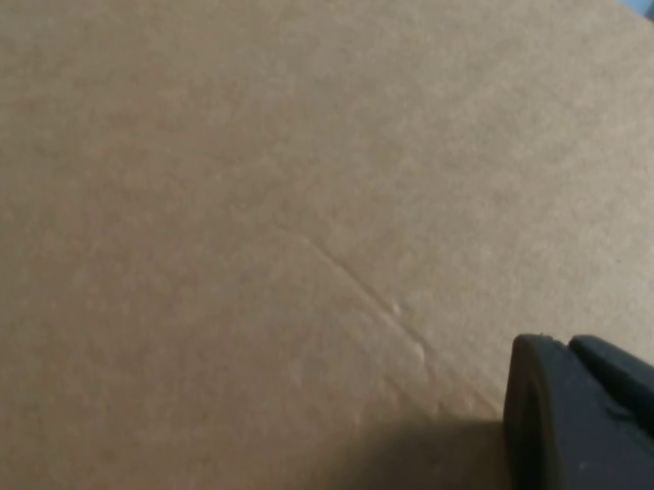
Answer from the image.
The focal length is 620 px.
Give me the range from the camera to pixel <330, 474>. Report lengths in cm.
12.0
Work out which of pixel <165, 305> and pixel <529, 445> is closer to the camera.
pixel <529, 445>
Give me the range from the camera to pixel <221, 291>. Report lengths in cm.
13.7
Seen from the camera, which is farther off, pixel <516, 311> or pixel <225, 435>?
pixel <516, 311>
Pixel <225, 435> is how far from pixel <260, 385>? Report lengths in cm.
1.2
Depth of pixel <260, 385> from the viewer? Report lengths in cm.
12.7
